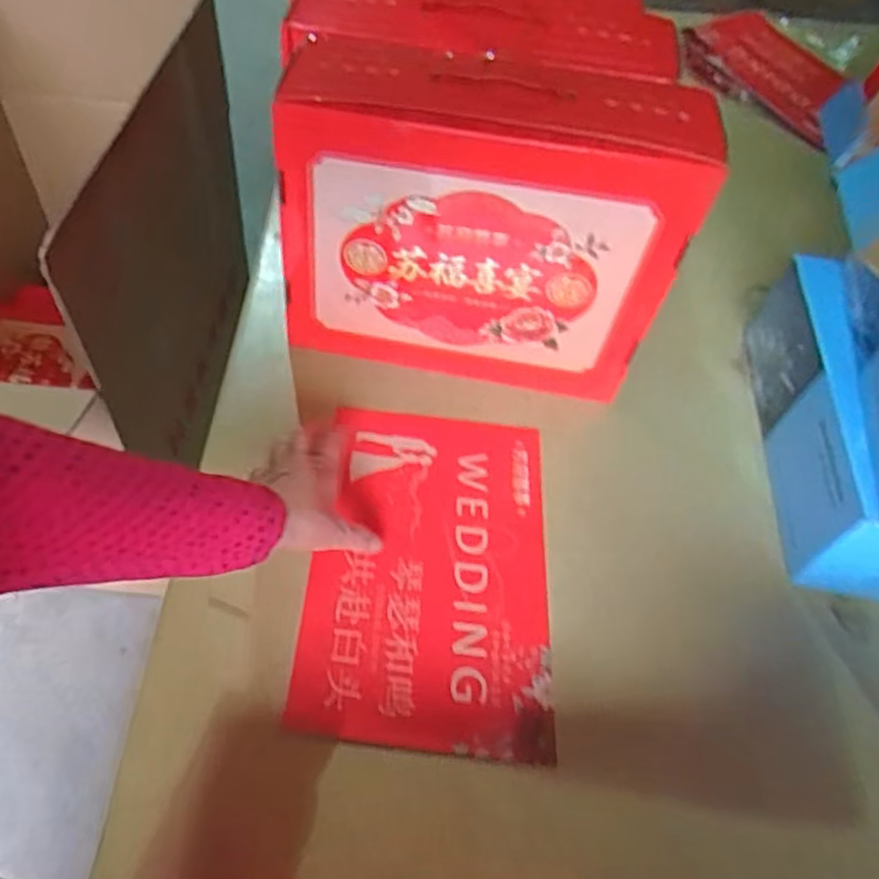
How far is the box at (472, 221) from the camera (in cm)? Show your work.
Edge pixels: (277, 175), (727, 175)
Real size ~ 40.4 cm
Size in pixels = 727 - 277 = 450 px
Focal length ~ 720 px
Depth = focal length * real size / size in pixels = 720 * 40.4 / 450 = 64.6 cm
